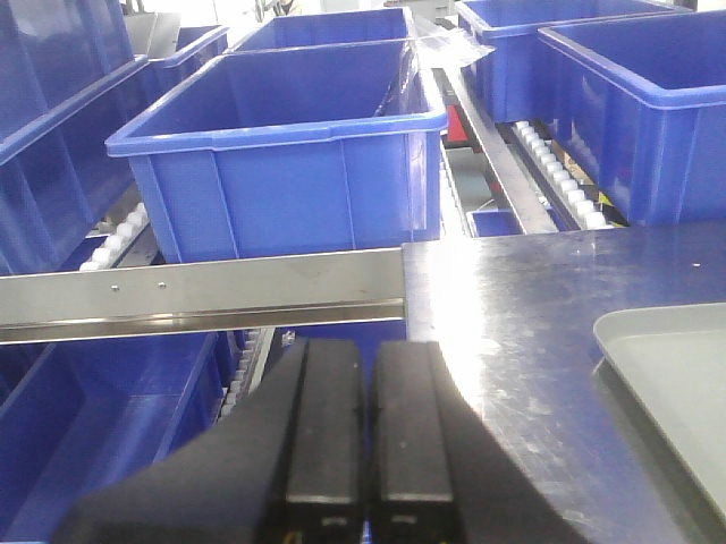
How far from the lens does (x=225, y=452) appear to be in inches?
3.03

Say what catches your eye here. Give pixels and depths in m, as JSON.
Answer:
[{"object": "shelf rail", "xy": [228, 283], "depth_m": 0.646}]

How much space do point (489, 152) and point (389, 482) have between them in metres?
0.810

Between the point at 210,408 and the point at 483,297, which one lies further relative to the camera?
the point at 210,408

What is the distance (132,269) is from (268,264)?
0.511 ft

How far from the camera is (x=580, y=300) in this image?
45.7cm

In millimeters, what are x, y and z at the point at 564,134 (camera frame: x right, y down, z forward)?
(335, -179, 882)

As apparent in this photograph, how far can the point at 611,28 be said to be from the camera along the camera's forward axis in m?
0.916

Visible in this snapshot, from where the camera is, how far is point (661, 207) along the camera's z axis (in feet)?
1.979

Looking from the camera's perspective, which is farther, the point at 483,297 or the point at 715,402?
the point at 483,297

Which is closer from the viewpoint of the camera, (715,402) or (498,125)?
(715,402)

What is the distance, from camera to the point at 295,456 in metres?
0.083

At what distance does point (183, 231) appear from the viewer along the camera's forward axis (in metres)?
0.636

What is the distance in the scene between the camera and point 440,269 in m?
0.536

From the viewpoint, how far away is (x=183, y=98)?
77.0cm

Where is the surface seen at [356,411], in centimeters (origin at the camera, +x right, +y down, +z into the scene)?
(0.1, 2.8, 9.5)

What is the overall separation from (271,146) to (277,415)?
50.4 centimetres
